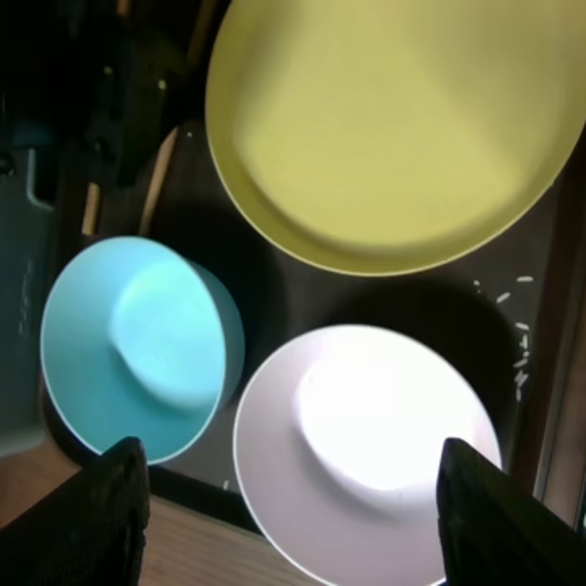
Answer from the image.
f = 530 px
- Relative distance to fingertips: is the light blue bowl @ 140,324 or the white bowl @ 358,401 closer?
- the white bowl
